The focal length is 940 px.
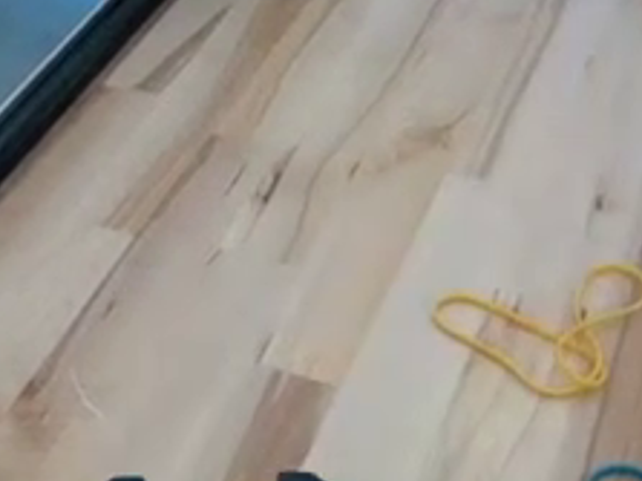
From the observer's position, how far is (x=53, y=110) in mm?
555

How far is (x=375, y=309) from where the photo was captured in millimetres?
436

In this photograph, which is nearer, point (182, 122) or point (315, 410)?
point (315, 410)

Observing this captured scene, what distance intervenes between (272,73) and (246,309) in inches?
7.60

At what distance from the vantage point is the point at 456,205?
0.486 metres

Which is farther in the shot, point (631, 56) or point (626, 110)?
point (631, 56)

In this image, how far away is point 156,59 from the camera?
0.597m

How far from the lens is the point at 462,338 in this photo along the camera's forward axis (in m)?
0.422

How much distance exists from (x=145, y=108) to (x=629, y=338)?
295mm

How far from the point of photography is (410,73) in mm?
571

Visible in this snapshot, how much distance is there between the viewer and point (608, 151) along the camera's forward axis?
51.2cm

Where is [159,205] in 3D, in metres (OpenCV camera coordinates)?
(-0.086, -0.018, 0.494)

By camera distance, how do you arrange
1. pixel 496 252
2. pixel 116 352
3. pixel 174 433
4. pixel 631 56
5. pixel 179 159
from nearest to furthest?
pixel 174 433, pixel 116 352, pixel 496 252, pixel 179 159, pixel 631 56

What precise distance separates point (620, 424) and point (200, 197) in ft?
0.760

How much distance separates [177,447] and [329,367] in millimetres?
76

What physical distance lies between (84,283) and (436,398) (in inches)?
7.01

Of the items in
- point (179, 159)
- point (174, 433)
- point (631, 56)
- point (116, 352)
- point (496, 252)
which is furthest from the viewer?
point (631, 56)

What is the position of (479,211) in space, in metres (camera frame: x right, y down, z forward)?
(0.074, -0.012, 0.483)

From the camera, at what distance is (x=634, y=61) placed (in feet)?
1.863

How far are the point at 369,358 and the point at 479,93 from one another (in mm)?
200

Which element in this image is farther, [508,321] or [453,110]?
[453,110]

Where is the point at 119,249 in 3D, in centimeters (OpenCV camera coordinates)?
(-10.3, 0.4, 47.0)

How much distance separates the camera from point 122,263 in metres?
0.463
